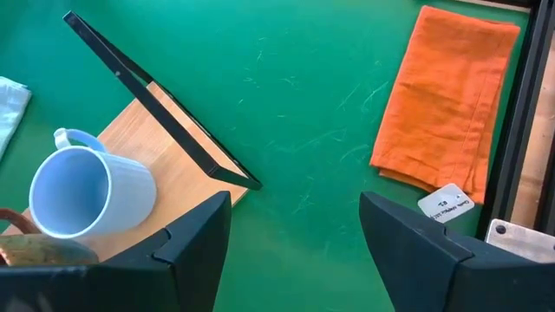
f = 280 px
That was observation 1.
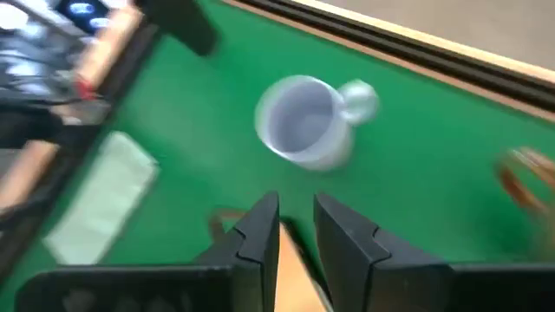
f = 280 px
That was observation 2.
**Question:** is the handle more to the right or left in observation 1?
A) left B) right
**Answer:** A)

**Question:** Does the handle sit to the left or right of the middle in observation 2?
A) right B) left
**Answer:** A)

